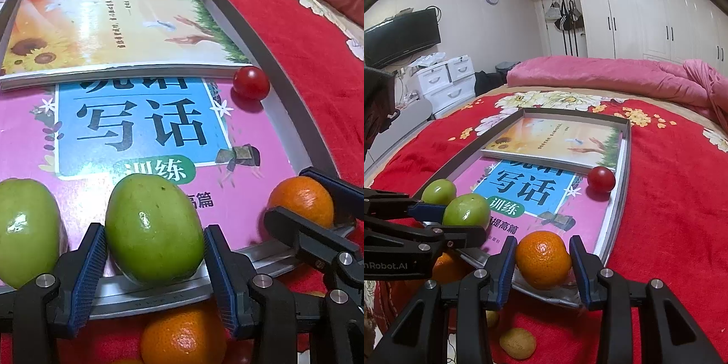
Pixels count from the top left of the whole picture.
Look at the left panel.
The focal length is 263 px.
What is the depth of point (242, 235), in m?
0.146
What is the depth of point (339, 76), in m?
0.256
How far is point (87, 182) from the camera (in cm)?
14.3
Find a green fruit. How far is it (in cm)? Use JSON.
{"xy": [154, 231], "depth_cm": 9.9}
